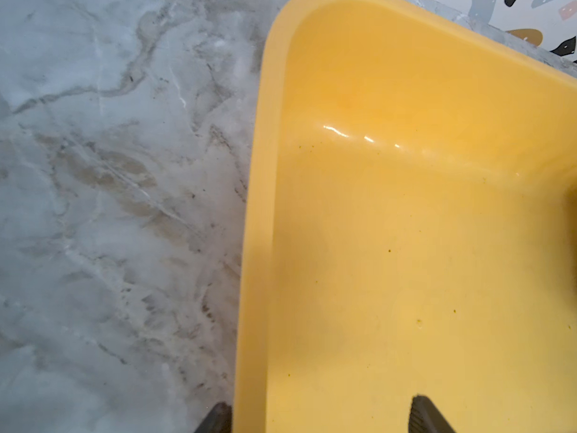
**Question:** the depth at the shallow yellow plastic tray at [408, 66]?
**Answer:** 14.8cm

**Question:** Report the point-to-point distance between the shallow yellow plastic tray at [408, 66] and point [488, 295].
**Answer:** 13.6cm

**Question:** distance from camera to point [207, 264]?
**Answer:** 15.3cm

**Question:** Is point [491, 319] located more distant from the camera compared to point [126, 256]? Yes or no?
**Answer:** yes

**Question:** Does point [30, 221] lie beyond 34cm of the camera? Yes or no?
**Answer:** no

**Question:** From where the camera stands, is point [372, 165] or point [361, 24] closer?
**Answer:** point [361, 24]

**Question:** If I'm looking through this camera, how far away is point [488, 295]?
**Answer:** 18.4cm

